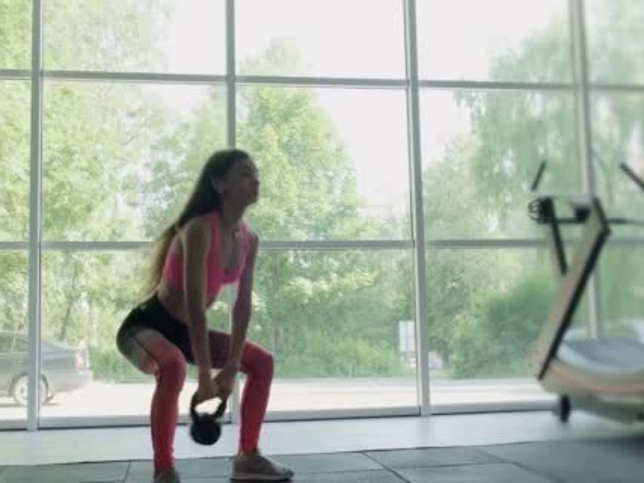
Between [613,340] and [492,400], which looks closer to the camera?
[613,340]

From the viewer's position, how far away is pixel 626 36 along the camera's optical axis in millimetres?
3926

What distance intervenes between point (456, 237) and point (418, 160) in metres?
0.58

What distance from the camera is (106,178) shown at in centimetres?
447

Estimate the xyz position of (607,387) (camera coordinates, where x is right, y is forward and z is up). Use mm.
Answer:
(1354, 3349, -692)

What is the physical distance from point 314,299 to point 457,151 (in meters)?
1.43

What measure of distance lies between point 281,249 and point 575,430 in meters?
2.10

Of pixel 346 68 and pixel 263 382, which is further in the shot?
pixel 346 68

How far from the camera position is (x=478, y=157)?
16.0 feet

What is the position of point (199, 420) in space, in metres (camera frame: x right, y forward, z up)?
(-0.39, 2.21, -0.57)

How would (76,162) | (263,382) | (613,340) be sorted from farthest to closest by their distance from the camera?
(76,162), (613,340), (263,382)

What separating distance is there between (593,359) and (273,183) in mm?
2237

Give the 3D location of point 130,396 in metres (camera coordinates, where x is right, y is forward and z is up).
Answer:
(-1.19, 4.32, -0.96)

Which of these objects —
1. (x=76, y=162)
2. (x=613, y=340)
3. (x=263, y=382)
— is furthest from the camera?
(x=76, y=162)

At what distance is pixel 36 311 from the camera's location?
425 cm

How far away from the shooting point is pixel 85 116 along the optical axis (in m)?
4.50

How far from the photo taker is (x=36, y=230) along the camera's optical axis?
430 cm

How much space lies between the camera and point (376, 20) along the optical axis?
194 inches

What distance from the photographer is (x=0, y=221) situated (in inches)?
170

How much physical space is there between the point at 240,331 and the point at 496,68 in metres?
3.37

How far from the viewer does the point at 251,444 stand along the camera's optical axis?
2437mm

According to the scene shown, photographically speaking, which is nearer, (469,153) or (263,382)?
(263,382)

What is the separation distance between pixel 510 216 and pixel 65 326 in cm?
301
